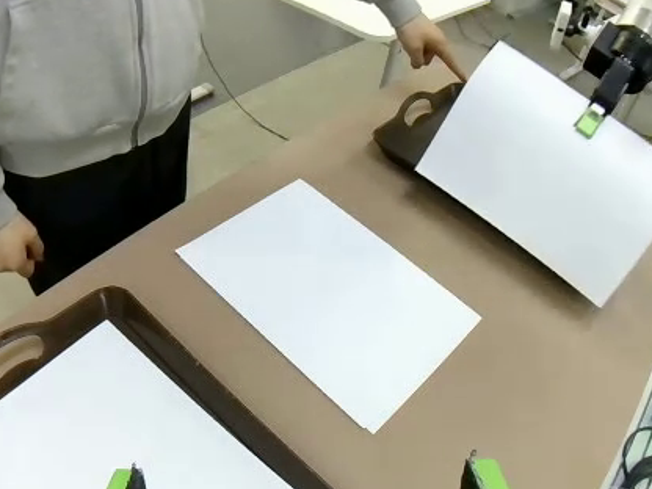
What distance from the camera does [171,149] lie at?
0.86 meters

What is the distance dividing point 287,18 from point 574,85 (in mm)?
1750

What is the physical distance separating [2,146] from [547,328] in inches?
28.48

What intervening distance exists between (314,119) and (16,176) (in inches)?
73.23

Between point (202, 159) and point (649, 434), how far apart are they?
183.1cm

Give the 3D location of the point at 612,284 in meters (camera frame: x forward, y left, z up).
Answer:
(0.643, -0.357, -0.042)

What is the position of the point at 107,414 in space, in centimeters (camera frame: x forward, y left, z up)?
(49.2, 20.7, -15.9)

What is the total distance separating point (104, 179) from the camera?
0.76 metres

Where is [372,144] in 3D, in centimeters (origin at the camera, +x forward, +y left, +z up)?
(84.7, -7.0, 15.1)

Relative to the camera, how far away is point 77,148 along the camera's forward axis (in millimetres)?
677

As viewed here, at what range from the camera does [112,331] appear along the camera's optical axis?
0.55m

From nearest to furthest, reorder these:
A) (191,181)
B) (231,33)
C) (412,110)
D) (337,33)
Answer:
(412,110), (191,181), (231,33), (337,33)

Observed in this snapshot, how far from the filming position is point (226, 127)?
2.32 meters

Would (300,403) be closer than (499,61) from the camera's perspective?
Yes

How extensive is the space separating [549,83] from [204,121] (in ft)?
6.13

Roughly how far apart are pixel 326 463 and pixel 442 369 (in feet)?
0.57

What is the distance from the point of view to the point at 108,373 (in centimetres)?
52.1

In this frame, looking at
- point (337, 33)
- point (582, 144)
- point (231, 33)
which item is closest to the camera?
point (582, 144)

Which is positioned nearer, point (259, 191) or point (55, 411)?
point (55, 411)

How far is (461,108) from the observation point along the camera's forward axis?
2.287 ft

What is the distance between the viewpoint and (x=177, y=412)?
19.94 inches

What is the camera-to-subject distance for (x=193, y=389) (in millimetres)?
523

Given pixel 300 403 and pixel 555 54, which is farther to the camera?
pixel 555 54
